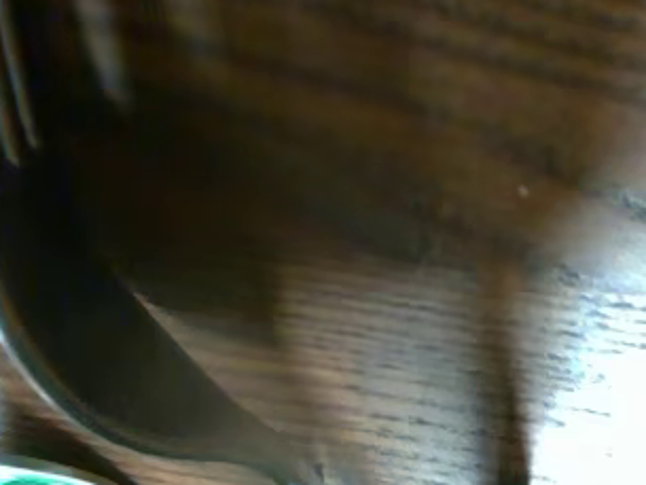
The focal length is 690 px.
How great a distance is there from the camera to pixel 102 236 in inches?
3.26

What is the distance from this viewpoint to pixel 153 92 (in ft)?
0.24

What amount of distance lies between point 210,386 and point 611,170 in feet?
0.18

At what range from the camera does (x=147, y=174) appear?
0.08 meters

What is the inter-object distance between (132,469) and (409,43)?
0.07 m

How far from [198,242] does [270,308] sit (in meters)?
0.01

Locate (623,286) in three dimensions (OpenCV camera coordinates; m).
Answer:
(0.035, 0.005, 0.075)

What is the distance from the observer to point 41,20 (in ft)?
0.24

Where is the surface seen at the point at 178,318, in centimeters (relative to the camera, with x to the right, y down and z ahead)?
(-1.7, 0.9, 8.6)

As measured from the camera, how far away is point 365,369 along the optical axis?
8.6 cm

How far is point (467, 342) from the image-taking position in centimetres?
8.2

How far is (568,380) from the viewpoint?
0.08 m

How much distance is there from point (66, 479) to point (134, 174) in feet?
0.15

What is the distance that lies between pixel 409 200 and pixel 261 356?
1.11 inches

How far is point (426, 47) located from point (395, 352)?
0.120ft

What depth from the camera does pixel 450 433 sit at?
88 mm

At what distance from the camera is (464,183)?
0.240 feet

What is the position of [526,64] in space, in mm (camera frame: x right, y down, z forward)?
(20, -18, 67)
